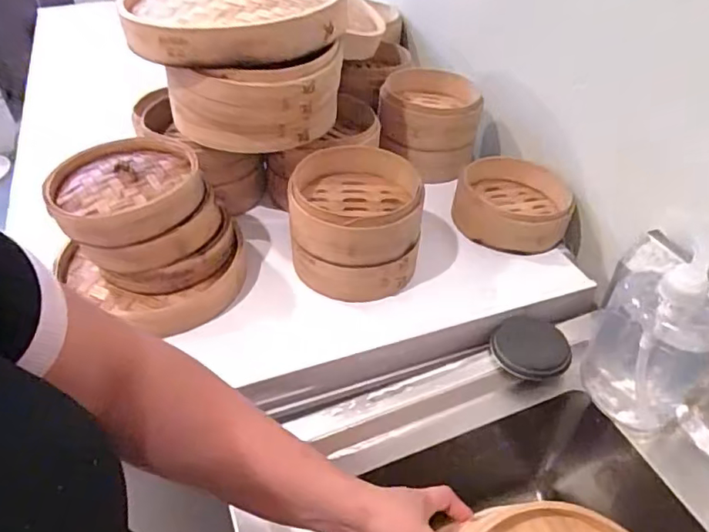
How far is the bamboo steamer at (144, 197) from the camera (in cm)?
56.3
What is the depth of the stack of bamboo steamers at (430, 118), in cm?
78.4
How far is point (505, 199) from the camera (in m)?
0.655
